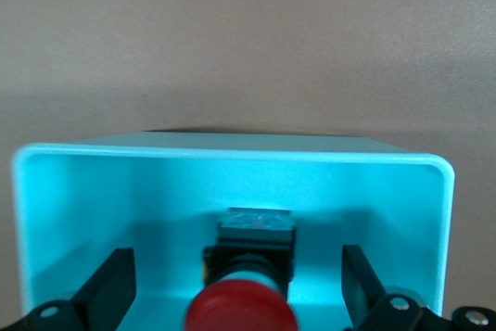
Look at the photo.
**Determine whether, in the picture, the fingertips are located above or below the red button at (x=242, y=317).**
In the picture, the fingertips are above the red button at (x=242, y=317).

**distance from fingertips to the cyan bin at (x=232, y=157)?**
From the fingertips, the distance to the cyan bin at (x=232, y=157) comes to 66 mm.

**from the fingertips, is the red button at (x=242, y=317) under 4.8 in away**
Yes

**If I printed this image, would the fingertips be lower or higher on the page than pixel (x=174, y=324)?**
The fingertips are higher in the image.

